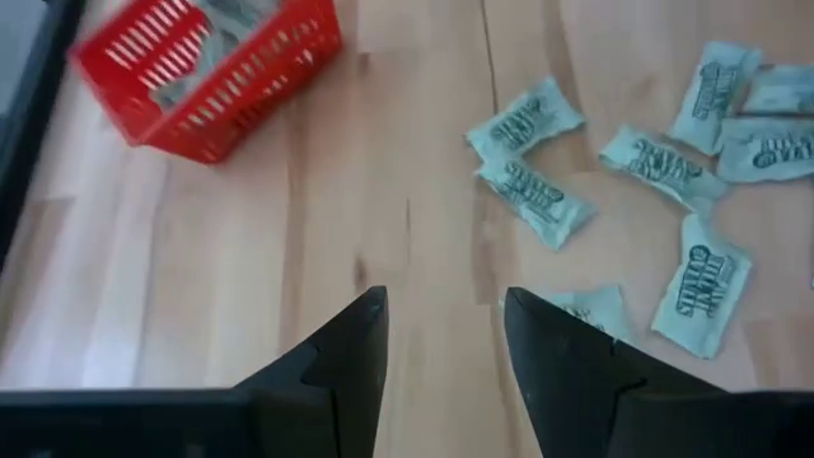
**Question:** Were the photo reflected across its horizontal midline, where would the red basket at (140, 52) end up, left or right? Return JSON.
**Answer:** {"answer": "left"}

**Question:** On which side of the packet at (696, 307), right or left as the camera sees it, should a brace go so it doesn't tip when the gripper pushes it sideways? Return JSON.
**Answer:** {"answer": "right"}

